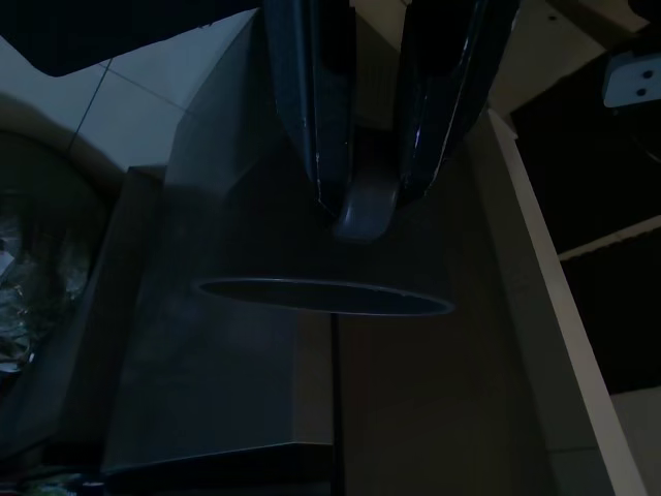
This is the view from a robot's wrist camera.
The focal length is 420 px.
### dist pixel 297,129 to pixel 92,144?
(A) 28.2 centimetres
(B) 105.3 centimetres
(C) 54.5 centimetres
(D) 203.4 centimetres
(B) 105.3 centimetres

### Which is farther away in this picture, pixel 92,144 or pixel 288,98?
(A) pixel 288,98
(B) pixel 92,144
(B) pixel 92,144

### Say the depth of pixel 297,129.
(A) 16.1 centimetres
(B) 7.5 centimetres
(B) 7.5 centimetres

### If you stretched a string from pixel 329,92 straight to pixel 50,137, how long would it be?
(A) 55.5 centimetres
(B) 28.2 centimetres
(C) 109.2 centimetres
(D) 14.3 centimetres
(C) 109.2 centimetres

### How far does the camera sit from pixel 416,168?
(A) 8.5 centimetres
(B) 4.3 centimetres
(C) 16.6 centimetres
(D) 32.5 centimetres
(A) 8.5 centimetres

